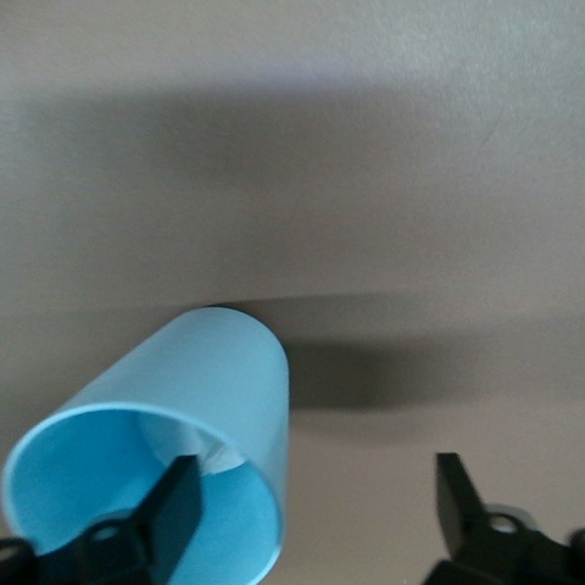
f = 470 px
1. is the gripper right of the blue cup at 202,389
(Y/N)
Y
